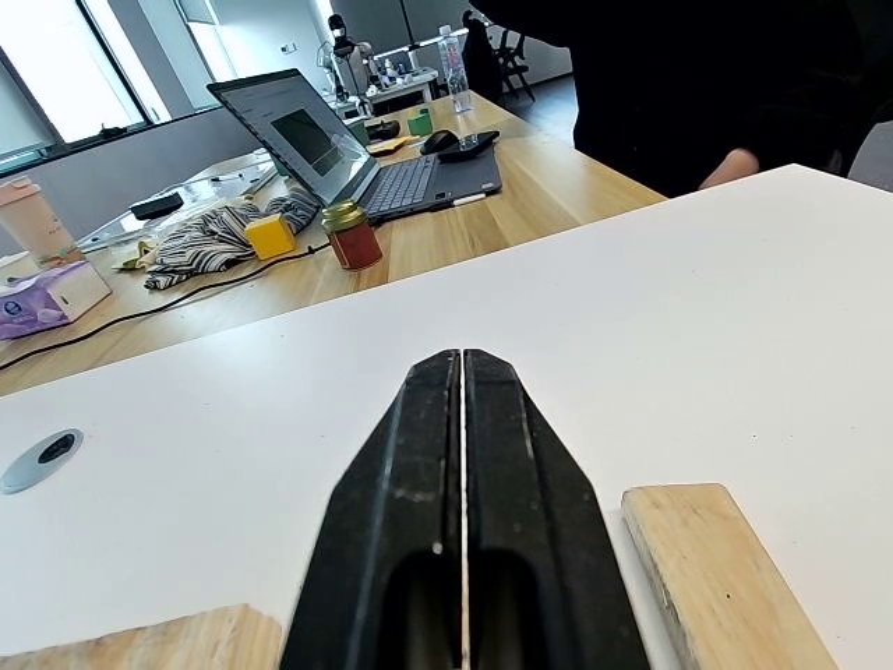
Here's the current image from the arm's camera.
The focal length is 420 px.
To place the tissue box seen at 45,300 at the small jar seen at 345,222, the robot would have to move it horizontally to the right in the image.
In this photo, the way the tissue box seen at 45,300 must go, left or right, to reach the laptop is right.
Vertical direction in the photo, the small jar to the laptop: up.
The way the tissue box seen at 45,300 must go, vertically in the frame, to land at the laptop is up.
